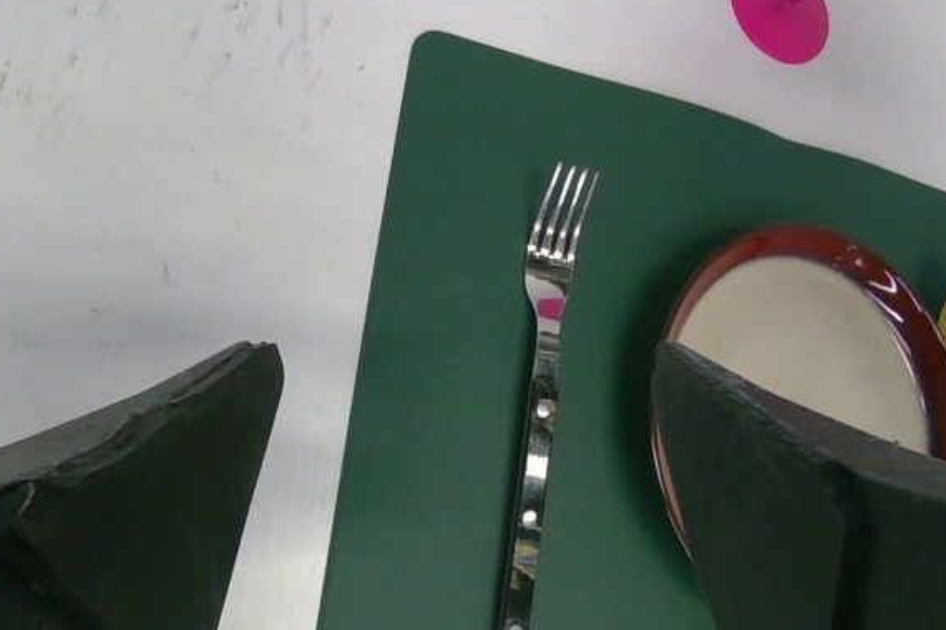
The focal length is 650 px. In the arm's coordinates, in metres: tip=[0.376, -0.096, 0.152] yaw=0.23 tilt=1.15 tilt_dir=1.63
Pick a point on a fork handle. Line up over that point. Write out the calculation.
Fork handle: at (516, 599)
Going straight down, the gripper lands at: (352, 392)
Offset right in the picture ≈ 0.071 m
Offset up in the picture ≈ -0.082 m
Picture right, in the arm's axes = (cos(yaw), sin(yaw)) = (cos(0.23), sin(0.23)) = (0.974, 0.228)
Picture up, in the arm's axes = (-sin(yaw), cos(yaw)) = (-0.228, 0.974)
Move = offset right · picture right + offset up · picture up = 0.071 · (0.974, 0.228) + (-0.082) · (-0.228, 0.974) = (0.088, -0.064) m
Goal = tip + move = (0.376, -0.096) + (0.088, -0.064) = (0.464, -0.160) m
Distance to move = √(0.088² + (-0.064)²) = 0.109 m
Lined up to begin with (within 0.02 m)? 0.109 ≥ 0.02, so no
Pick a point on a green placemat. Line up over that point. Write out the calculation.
Green placemat: at (694, 176)
Going straight down, the gripper lands at: (352, 392)
Offset right in the picture ≈ 0.176 m
Offset up in the picture ≈ 0.119 m
Picture right, in the arm's axes = (cos(yaw), sin(yaw)) = (cos(0.23), sin(0.23)) = (0.974, 0.228)
Picture up, in the arm's axes = (-sin(yaw), cos(yaw)) = (-0.228, 0.974)
Move = offset right · picture right + offset up · picture up = 0.176 · (0.974, 0.228) + 0.119 · (-0.228, 0.974) = (0.144, 0.156) m
Goal = tip + move = (0.376, -0.096) + (0.144, 0.156) = (0.520, 0.060) m
Distance to move = √(0.144² + 0.156²) = 0.212 m
Lined up to begin with (within 0.02 m)? 0.212 ≥ 0.02, so no
